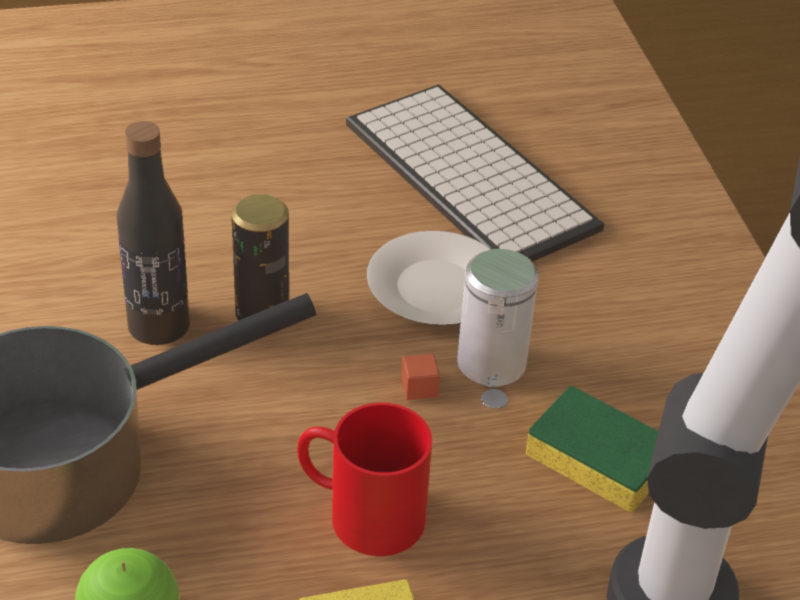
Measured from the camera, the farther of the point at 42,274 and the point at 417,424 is the point at 42,274.
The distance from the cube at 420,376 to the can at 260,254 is 0.19 metres.
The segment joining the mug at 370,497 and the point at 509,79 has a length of 0.74 metres.
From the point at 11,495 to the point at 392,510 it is 0.31 metres.
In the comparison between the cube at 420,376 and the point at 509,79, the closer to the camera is the cube at 420,376.
